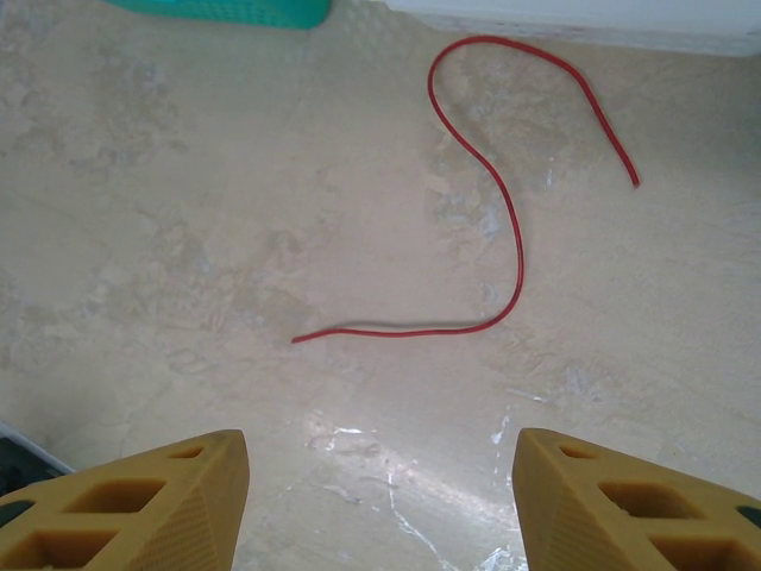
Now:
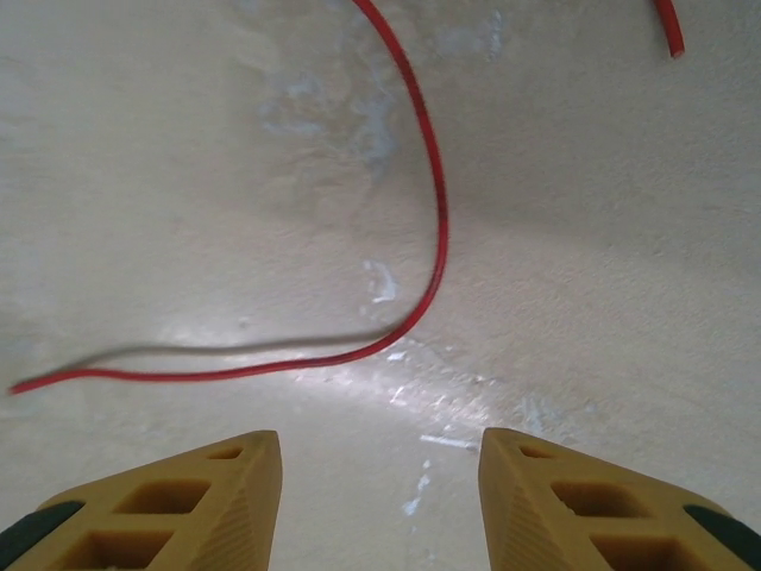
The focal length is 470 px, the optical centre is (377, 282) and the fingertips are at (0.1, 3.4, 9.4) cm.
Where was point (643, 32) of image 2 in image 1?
[622, 177]
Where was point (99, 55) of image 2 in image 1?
[370, 185]
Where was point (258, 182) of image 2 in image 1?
[432, 241]
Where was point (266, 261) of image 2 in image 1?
[431, 280]
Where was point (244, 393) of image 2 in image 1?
[410, 350]
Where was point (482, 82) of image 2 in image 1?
[542, 199]
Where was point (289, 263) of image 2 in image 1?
[442, 281]
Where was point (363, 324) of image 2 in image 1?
[477, 315]
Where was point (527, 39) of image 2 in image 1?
[564, 180]
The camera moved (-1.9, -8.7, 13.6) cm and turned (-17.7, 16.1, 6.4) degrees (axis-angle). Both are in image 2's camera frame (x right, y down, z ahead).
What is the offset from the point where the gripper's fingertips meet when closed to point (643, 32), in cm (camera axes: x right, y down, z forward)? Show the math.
Same point in image 1: (622, 177)
Lens distortion: small
With the camera's turn undone = (622, 177) rotated by (17.7, -16.1, -6.4) degrees = (470, 6)
Shift in x = 470 - 643 = -173 px
Pixels from centre = 470 - 377 = 93 px
Depth = (focal length · move right - pixels from centre · move ahead) / shift = (470 · (-1.9) - 93 · 13.6) / (-173) = (-893 - 1264.8) / (-173) = -2157.8 / (-173) = 12.5 cm
Right of the camera = (x - centre x) · depth / focal length = (643 - 377) · 12.5 / 470 = 7.1 cm
Down from the camera = (y - centre y) · depth / focal length = (32 - 282) · 12.5 / 470 = -6.6 cm
Offset = (right, down, depth) - fingertips = (7.1, -6.6, 12.5) - (0.1, 3.4, 9.4) = (7.0, -10.0, 3.1) cm
If I closed now, would that point be between the fingertips? no
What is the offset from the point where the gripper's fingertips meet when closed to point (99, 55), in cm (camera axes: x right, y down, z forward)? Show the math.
Same point in image 1: (370, 185)
Lens distortion: small
With the camera's turn undone = (370, 185) rotated by (17.7, -16.1, -6.4) degrees = (201, 17)
Shift in x = 201 - 99 = 102 px
Pixels from centre = 201 - 377 = -176 px
Depth = (focal length · move right - pixels from centre · move ahead) / shift = (470 · (-1.9) - (-176) · 13.6) / 102 = (-893 - (-2393.6)) / 102 = 1500.6 / 102 = 14.7 cm
Right of the camera = (x - centre x) · depth / focal length = (99 - 377) · 14.7 / 470 = -8.7 cm
Down from the camera = (y - centre y) · depth / focal length = (55 - 282) · 14.7 / 470 = -7.1 cm
Offset = (right, down, depth) - fingertips = (-8.7, -7.1, 14.7) - (0.1, 3.4, 9.4) = (-8.8, -10.5, 5.3) cm
If I closed now, would that point be between the fingertips? no
